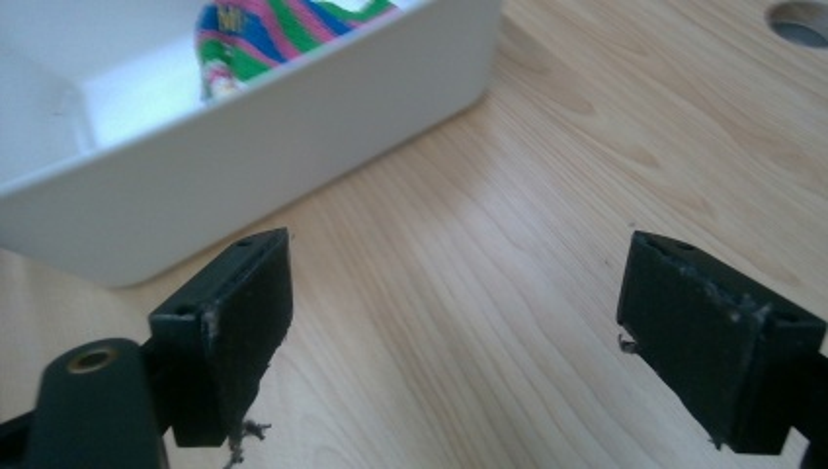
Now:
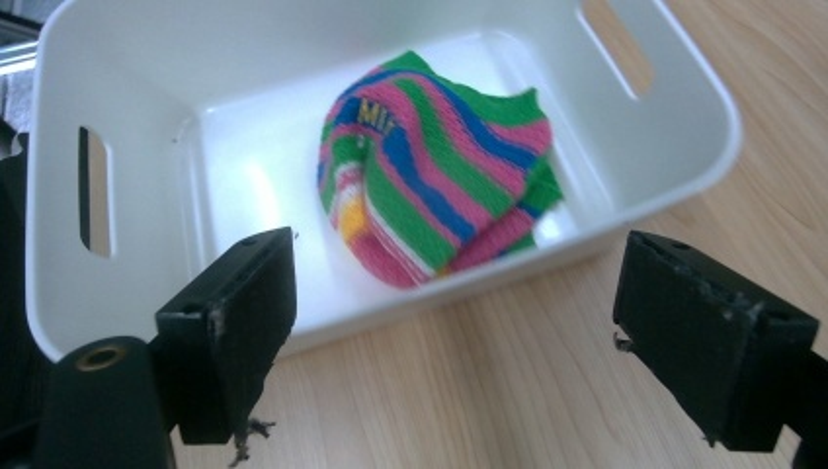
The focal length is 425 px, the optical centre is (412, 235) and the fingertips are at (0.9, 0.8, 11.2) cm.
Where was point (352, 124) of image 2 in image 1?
[214, 31]
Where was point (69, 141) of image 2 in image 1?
out of view
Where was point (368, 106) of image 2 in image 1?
[224, 12]
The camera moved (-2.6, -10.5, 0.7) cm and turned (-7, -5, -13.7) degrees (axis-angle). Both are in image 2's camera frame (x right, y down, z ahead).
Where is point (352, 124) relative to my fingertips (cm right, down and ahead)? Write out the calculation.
Match in image 1: (214, 31)
Lens distortion: small
Without the rotation = (214, 31) rotated by (7, 5, 13.7) degrees = (306, -69)
Shift in y = -69 - 124 = -193 px
Pixels from centre = -69 - 235 = -304 px
Depth = (focal length * move down - pixels from centre * move ahead) / shift = (425 * (-10.5) - (-304) * 0.7) / (-193) = (-4462.5 - (-212.8)) / (-193) = -4249.7 / (-193) = 22.0 cm
Right of the camera = (x - centre x) * depth / focal length = (352 - 412) * 22.0 / 425 = -3.1 cm
Down from the camera = (y - centre y) * depth / focal length = (124 - 235) * 22.0 / 425 = -5.7 cm
Offset = (right, down, depth) - fingertips = (-3.1, -5.7, 22.0) - (0.9, 0.8, 11.2) = (-4.0, -6.5, 10.8) cm
Between the fingers? no
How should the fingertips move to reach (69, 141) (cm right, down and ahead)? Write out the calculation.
Match in image 1: out of view, so can't triangulate
Estimated depth: about 19.2 cm
Right of the camera: about -15.7 cm
Down from the camera: about -4.3 cm
Offset = (right, down, depth) - fingertips = (-15.7, -4.3, 19.2) - (0.9, 0.8, 11.2) = (-16.6, -5.1, 8.0) cm
Between the fingers? no
